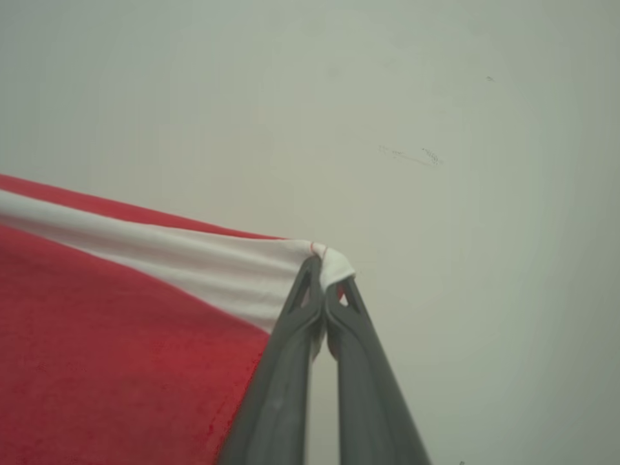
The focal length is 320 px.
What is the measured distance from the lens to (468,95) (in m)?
0.380

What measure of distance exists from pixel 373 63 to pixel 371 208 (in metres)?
0.175

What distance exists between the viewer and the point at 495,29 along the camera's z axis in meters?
0.369

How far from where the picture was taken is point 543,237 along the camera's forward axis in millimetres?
371

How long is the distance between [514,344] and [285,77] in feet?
1.479

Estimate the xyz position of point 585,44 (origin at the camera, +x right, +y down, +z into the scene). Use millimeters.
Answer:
(332, -228, 356)

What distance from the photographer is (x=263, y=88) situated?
419 millimetres

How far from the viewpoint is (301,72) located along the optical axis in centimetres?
40.3

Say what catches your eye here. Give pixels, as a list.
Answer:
- garment [82,336]

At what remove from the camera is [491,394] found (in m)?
0.390

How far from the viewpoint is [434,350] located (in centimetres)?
40.2

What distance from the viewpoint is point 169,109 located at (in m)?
0.455

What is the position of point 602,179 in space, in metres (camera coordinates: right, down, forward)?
(0.358, -0.066, 0.354)

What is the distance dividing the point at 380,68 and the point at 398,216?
0.595 ft

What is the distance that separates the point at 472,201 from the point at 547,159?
0.338ft
